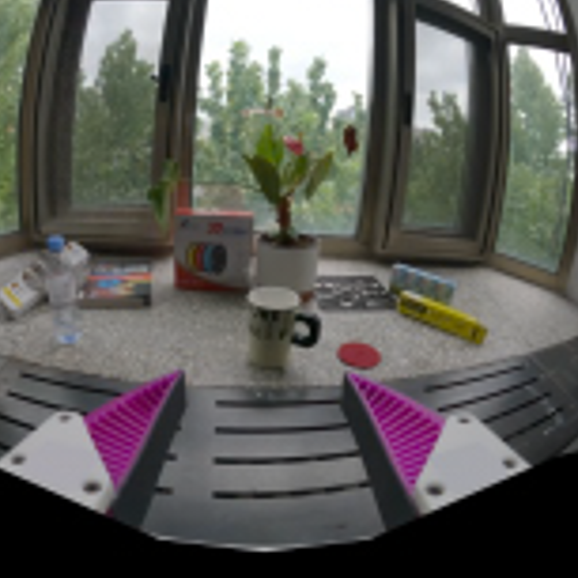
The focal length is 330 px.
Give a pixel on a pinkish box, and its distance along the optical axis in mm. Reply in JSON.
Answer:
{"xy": [213, 247], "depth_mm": 838}

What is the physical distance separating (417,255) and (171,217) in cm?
91.2

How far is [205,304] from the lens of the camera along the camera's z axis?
2.661 ft

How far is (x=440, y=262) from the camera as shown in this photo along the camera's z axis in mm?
1321

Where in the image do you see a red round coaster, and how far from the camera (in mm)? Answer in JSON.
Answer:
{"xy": [364, 345], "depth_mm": 693}

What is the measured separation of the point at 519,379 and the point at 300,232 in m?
0.915

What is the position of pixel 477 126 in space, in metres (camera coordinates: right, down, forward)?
(0.841, -0.670, 1.131)

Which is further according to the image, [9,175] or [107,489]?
[9,175]

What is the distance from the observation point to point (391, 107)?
3.260 ft

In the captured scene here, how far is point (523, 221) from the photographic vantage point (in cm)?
120.9

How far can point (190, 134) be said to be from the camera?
3.274 feet

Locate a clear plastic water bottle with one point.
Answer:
(54, 292)

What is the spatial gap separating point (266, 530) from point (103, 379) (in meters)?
0.369

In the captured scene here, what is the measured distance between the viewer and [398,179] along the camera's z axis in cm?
108.2

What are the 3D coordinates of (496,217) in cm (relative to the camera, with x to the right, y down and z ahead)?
(94.6, -29.1, 124.8)

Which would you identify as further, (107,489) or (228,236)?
(228,236)

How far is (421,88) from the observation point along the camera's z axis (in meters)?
1.046

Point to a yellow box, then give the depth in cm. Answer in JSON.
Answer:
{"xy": [436, 311], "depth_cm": 78.5}

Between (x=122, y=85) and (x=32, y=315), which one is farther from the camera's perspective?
(x=122, y=85)

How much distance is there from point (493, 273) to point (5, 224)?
204.1 cm

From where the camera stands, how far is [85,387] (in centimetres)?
46.2

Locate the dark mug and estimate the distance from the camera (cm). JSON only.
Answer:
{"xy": [277, 319], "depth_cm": 54.9}
